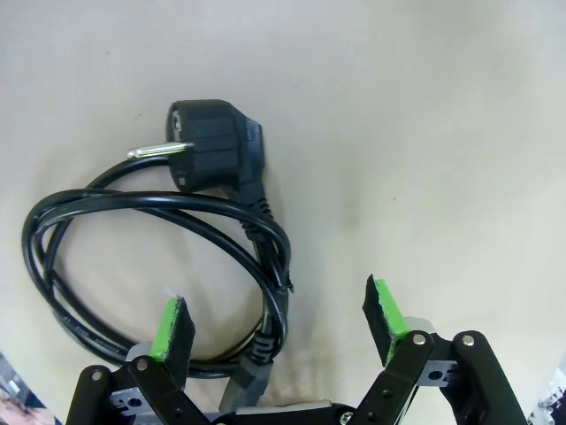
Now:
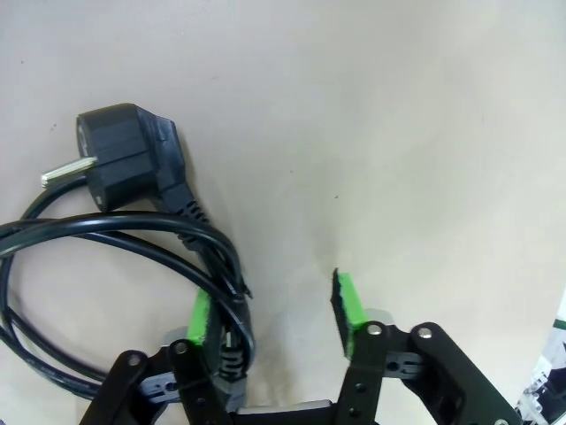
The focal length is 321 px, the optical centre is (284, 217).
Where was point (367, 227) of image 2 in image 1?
[415, 227]
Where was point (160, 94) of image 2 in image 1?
[241, 96]
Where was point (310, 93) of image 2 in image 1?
[375, 105]
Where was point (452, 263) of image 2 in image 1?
[486, 266]
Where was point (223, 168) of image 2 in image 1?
[294, 167]
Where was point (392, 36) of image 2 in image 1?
[446, 58]
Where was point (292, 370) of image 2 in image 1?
[333, 357]
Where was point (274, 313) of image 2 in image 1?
[325, 302]
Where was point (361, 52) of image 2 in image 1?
[420, 71]
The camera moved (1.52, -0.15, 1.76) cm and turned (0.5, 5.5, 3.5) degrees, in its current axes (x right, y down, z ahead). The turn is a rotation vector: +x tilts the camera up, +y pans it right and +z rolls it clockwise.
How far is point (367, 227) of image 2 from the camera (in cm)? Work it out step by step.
Match in image 1: (415, 227)
Lens distortion: too large to triangulate
Estimated depth ≈ 16.2 cm
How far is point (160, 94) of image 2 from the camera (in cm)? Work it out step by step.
Match in image 1: (241, 96)
Lens distortion: too large to triangulate
Estimated depth ≈ 12.0 cm
